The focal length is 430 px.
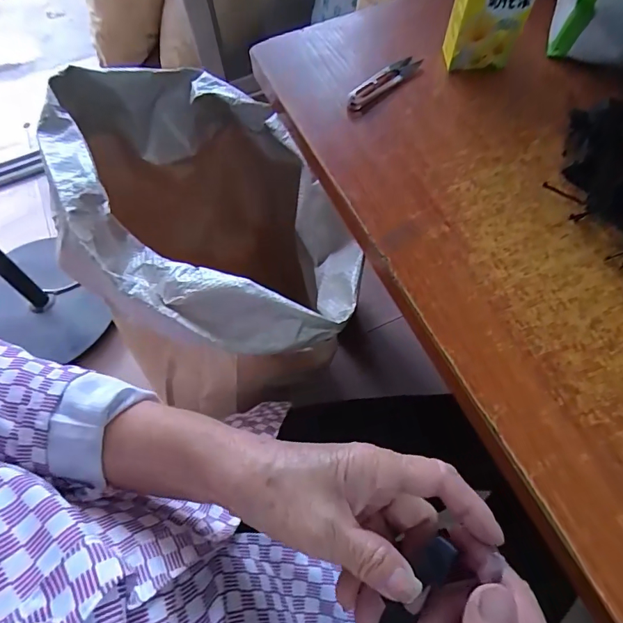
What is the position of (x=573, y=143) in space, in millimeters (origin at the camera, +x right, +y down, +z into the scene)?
(247, -158, 403)

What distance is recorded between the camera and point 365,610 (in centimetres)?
23.1

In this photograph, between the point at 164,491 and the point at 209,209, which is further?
the point at 209,209

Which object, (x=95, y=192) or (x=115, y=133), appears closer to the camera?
(x=95, y=192)

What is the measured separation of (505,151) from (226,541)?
411mm

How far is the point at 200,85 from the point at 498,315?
16.88 inches

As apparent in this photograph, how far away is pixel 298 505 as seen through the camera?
21.4 centimetres

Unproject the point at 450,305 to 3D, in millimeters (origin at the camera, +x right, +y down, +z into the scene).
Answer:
(112, -5, 345)

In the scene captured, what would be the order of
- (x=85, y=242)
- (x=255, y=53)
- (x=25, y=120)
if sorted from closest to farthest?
(x=85, y=242)
(x=255, y=53)
(x=25, y=120)

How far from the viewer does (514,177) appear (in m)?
0.40

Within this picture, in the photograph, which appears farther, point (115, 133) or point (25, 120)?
point (25, 120)

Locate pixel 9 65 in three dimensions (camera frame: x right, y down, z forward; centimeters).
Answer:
(-102.4, -83.3, 144.7)

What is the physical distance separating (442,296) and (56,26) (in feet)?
5.92

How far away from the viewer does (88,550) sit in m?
0.20

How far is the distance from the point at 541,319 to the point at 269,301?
225 millimetres

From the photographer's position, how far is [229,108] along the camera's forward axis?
1.678 ft

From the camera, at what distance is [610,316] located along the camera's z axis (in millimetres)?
336

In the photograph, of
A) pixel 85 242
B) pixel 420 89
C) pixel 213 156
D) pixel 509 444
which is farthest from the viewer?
pixel 213 156

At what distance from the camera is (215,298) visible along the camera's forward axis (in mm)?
393

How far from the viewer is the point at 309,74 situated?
476 mm

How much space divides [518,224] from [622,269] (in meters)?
0.09

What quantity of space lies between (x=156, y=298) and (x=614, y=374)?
1.250 feet

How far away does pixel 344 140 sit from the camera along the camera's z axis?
422 mm
